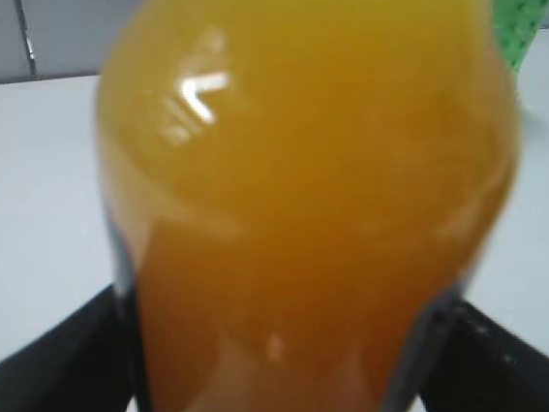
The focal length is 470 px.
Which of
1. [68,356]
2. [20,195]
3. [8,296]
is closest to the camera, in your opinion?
[68,356]

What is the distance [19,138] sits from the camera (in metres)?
0.269

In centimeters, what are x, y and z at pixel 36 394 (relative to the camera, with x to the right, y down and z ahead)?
(-3.5, 2.7, 7.1)

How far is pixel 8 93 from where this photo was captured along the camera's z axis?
12.05 inches

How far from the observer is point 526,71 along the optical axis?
1.279 ft

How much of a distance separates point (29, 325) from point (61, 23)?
219mm

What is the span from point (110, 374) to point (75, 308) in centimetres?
9.8

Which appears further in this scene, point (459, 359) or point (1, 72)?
point (1, 72)

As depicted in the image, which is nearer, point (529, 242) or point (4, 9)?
point (529, 242)

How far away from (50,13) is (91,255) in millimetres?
190

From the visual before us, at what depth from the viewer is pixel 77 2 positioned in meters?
0.308

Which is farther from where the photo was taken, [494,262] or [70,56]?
[70,56]

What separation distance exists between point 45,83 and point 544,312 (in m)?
0.317

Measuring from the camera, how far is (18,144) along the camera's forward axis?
0.866 ft

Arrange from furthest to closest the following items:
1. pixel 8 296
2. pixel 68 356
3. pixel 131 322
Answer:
pixel 8 296
pixel 131 322
pixel 68 356

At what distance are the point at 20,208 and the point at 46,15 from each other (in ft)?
0.501

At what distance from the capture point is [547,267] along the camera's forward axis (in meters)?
0.223

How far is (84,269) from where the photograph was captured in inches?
7.89

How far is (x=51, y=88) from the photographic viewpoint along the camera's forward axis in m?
0.314

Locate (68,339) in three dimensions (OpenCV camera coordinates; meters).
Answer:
(-0.037, 0.024, 0.087)

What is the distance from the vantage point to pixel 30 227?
217 mm

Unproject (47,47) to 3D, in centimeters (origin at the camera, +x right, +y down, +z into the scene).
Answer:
(-15.4, -10.8, 32.1)
